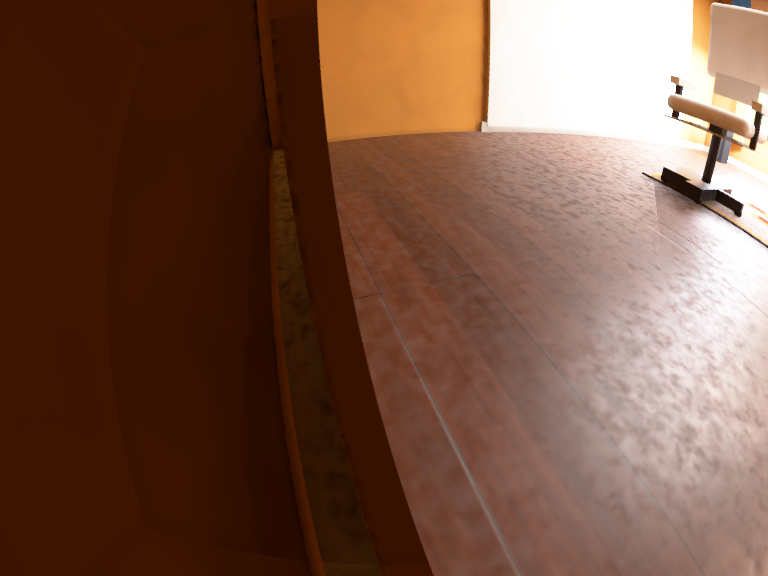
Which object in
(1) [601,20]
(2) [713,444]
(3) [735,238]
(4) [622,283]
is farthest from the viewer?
(1) [601,20]

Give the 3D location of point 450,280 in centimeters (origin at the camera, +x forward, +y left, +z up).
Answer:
(95.0, -18.2, 2.0)

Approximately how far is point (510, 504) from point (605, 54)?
3.911 metres

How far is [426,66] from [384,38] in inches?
15.56

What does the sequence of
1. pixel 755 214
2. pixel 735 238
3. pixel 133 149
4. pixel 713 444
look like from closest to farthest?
pixel 133 149
pixel 713 444
pixel 735 238
pixel 755 214

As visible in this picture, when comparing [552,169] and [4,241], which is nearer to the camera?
[4,241]

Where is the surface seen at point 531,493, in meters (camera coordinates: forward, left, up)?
(0.464, -0.236, -0.329)

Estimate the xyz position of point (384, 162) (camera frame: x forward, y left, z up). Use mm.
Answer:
(1920, -3, 714)

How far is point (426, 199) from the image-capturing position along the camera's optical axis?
1.433 meters

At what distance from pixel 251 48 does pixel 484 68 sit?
193.1cm

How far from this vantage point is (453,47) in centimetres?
226.0

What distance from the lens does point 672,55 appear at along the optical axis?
8.535ft

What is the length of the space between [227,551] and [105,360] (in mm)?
155

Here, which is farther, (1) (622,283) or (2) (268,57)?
(2) (268,57)

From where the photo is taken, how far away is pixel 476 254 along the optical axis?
1.059 m

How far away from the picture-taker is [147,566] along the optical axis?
90 millimetres

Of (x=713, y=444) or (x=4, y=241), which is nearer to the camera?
(x=4, y=241)

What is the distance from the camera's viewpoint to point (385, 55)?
2187 mm

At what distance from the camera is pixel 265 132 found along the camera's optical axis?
1.971 metres

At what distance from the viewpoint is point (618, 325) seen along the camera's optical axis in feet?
2.507

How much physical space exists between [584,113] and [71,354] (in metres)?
3.879

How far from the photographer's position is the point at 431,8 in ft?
6.684

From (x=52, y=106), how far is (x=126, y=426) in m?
0.143
